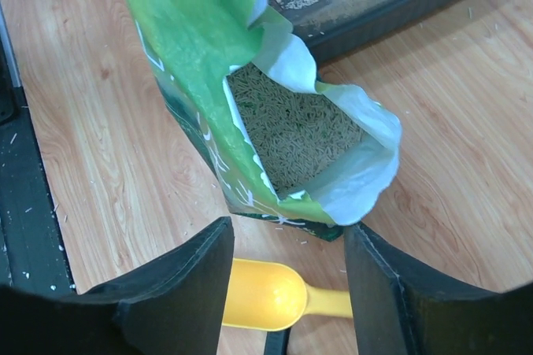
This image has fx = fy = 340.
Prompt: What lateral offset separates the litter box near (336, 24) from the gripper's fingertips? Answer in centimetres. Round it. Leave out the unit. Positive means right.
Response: 5

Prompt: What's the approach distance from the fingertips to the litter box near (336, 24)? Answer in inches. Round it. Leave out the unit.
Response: 11

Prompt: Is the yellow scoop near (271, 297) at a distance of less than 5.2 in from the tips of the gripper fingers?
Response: No.

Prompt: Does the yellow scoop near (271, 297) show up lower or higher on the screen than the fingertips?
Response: Lower.

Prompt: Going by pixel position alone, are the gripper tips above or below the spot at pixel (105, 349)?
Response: Above.

